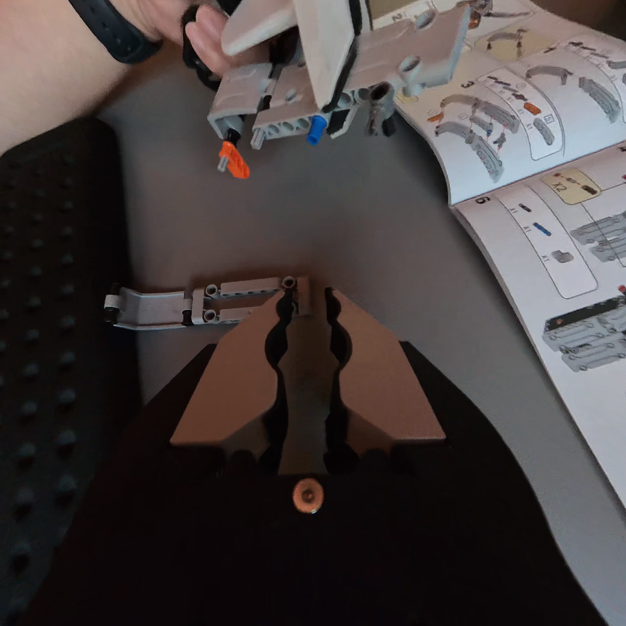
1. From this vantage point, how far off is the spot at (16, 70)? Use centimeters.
18.1
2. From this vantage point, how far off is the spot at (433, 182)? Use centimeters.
16.5
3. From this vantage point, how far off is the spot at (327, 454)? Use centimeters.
13.4
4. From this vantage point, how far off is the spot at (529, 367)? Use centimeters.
13.0
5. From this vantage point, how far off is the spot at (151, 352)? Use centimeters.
16.4
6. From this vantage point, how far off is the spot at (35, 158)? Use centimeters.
19.7
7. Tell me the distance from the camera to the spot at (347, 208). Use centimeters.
17.0
